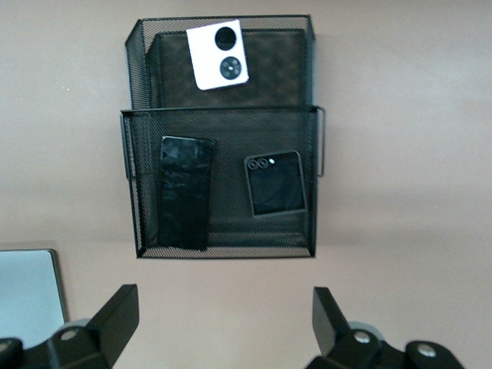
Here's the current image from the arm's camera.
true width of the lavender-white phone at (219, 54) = 0.08 m
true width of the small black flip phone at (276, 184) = 0.07 m
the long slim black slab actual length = 0.15 m
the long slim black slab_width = 0.07 m
